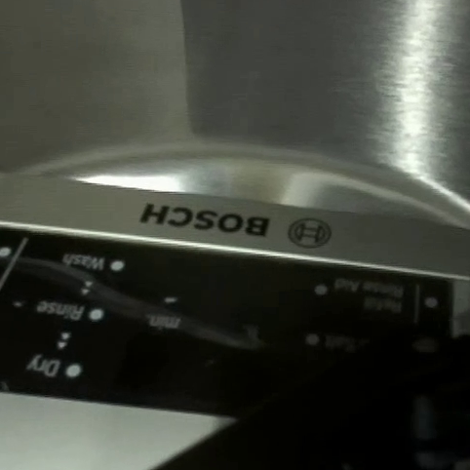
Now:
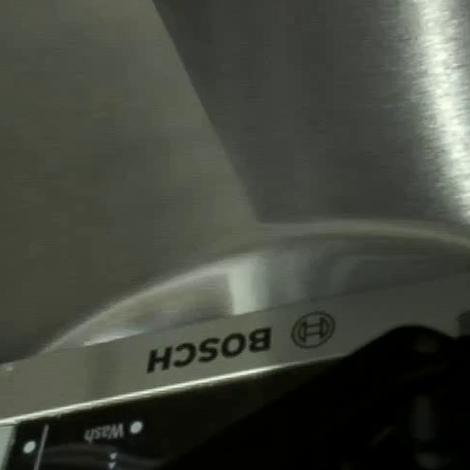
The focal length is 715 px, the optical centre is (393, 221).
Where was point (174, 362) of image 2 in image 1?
[168, 220]
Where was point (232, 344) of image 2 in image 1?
[229, 222]
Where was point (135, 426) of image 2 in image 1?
[116, 264]
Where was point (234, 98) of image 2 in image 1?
[260, 22]
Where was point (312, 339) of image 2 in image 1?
[308, 240]
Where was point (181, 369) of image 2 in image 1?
[175, 228]
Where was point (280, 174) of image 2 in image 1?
[292, 100]
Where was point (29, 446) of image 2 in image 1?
[4, 251]
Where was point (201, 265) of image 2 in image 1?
[198, 153]
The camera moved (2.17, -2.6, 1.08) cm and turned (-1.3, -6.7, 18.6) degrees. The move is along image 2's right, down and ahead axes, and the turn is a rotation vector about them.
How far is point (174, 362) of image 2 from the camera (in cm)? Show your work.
Same point in image 1: (168, 220)
Lens distortion: small
With the camera's turn undone = (168, 220) rotated by (1.3, 6.7, -18.6) degrees = (264, 261)
Shift in y = 261 - 362 = -101 px
Pixels from centre = 261 - 221 = 40 px
Depth = (focal length * move down - pixels from centre * move ahead) / shift = (715 * (-2.6) - 40 * 1.08) / (-101) = (-1859 - 43.2) / (-101) = -1902.2 / (-101) = 18.8 cm
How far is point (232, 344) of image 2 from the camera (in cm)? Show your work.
Same point in image 1: (229, 222)
Lens distortion: small
With the camera's turn undone = (229, 222) rotated by (1.3, 6.7, -18.6) degrees = (320, 244)
Shift in y = 244 - 344 = -100 px
Pixels from centre = 244 - 221 = 23 px
Depth = (focal length * move down - pixels from centre * move ahead) / shift = (715 * (-2.6) - 23 * 1.08) / (-100) = (-1859 - 24.84) / (-100) = -1883.84 / (-100) = 18.8 cm
